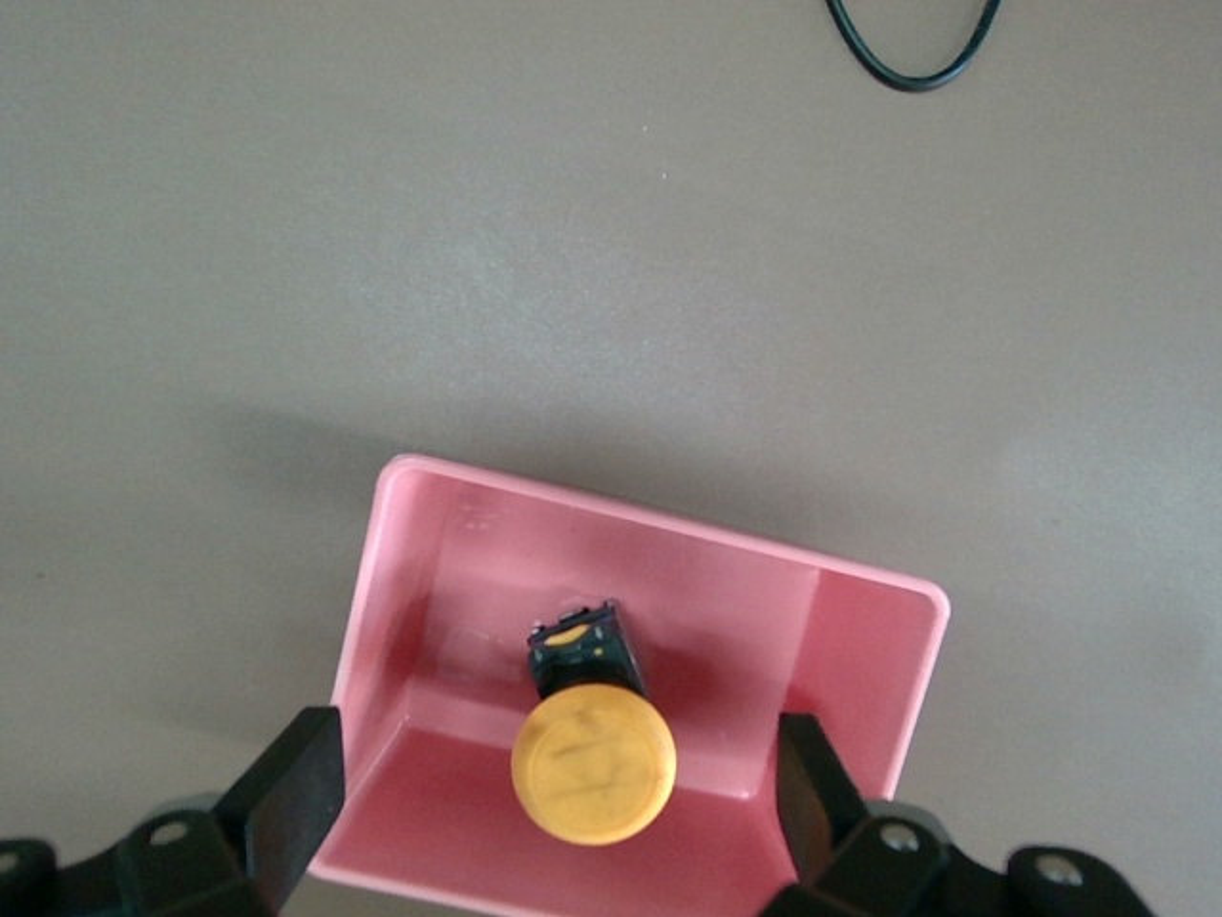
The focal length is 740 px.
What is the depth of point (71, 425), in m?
0.23
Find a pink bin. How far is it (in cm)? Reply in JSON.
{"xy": [749, 629], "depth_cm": 25.3}
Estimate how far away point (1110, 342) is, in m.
0.25
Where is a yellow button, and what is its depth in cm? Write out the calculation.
Position in the image: (596, 755)
Opposite edges: (512, 764), (674, 764)
Span in pixels = 674 - 512 = 162 px
True span ~ 3.8 cm
Depth = focal length * true span / span in pixels = 740 * 3.8 / 162 = 17.4 cm
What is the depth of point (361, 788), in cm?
21.2
